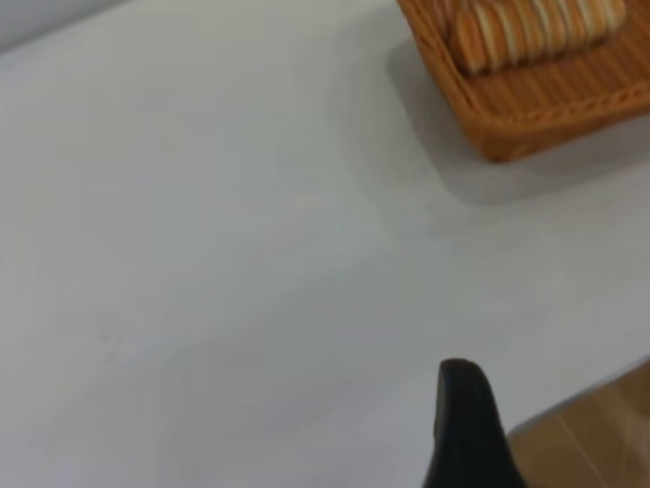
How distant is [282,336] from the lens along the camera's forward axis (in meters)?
0.491

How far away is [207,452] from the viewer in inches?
17.87

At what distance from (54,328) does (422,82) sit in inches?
14.65

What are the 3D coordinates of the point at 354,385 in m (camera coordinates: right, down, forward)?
(0.021, 0.100, 0.466)

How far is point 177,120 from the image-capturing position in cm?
61.3

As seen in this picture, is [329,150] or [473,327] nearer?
[473,327]

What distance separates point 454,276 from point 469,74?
194 mm

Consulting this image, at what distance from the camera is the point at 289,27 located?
658 millimetres

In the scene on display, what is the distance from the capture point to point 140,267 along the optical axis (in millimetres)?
536

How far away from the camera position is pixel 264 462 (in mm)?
446

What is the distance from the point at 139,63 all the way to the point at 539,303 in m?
0.436

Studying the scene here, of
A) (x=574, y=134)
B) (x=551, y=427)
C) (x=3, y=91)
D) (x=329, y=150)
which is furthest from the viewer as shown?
(x=3, y=91)

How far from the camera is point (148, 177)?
0.583 m

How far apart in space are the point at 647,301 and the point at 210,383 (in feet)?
1.043

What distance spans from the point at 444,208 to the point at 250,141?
182 millimetres

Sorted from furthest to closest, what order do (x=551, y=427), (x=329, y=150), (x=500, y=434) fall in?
(x=329, y=150) → (x=551, y=427) → (x=500, y=434)

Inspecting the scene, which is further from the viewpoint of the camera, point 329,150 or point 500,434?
point 329,150

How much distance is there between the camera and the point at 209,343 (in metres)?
0.495

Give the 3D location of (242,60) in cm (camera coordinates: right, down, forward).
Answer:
(-7.8, -17.5, 64.3)

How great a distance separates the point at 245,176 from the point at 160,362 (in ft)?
0.569

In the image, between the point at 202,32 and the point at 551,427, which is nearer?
the point at 551,427

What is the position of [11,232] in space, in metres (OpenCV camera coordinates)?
(-0.261, -0.010, 0.568)

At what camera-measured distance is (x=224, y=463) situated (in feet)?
1.471
